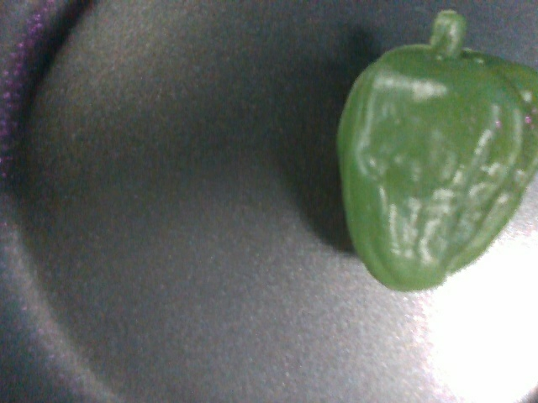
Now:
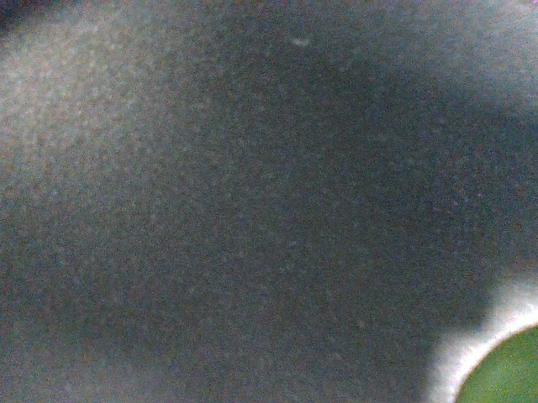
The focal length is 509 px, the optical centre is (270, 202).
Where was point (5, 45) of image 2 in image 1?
out of view
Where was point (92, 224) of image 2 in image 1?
[231, 37]
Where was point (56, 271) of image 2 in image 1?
[204, 64]
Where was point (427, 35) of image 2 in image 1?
out of view
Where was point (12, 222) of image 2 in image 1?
[182, 29]
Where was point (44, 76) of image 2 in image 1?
out of view
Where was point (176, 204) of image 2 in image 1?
[284, 32]
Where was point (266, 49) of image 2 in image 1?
out of view
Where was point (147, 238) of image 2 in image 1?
[263, 51]
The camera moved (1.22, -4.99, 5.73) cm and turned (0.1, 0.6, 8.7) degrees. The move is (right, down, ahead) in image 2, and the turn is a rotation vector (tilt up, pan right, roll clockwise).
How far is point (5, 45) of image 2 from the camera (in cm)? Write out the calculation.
Match in image 1: out of view, so can't triangulate
Depth by eye ≈ 9.3 cm
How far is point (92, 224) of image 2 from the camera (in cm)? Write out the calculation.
Match in image 1: (231, 37)
Lens distortion: small
Corrected for the turn = (231, 37) rotated by (-0.1, -0.6, -8.7) degrees = (201, 46)
Disparity in y = 46 - 224 = -178 px
Pixels from centre = 46 - 202 = -156 px
Depth = (focal length * move down - pixels from centre * move ahead) / disparity = (509 * (-4.99) - (-156) * 5.73) / (-178) = (-2539.91 - (-893.88)) / (-178) = -1646.03 / (-178) = 9.2 cm
